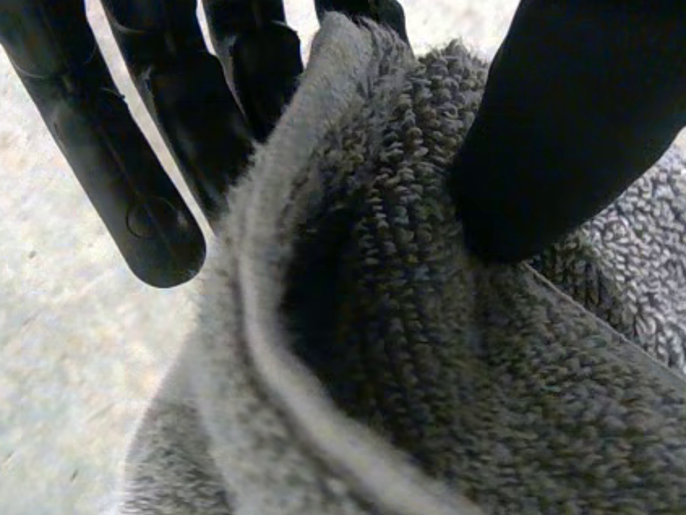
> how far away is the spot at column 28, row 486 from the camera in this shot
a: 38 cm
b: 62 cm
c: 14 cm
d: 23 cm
b
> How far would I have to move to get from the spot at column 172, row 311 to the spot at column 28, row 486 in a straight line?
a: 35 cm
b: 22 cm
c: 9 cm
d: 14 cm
b
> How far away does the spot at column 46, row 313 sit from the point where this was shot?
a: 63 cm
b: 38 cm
a
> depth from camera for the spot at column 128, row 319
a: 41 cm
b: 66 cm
b
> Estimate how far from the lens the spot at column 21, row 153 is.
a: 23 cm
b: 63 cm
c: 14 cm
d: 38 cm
b
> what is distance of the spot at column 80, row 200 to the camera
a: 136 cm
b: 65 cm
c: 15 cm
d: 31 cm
b
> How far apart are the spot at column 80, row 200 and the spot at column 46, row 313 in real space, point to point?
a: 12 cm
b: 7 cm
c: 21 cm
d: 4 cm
a
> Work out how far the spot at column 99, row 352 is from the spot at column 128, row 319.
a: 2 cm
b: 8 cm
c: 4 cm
c
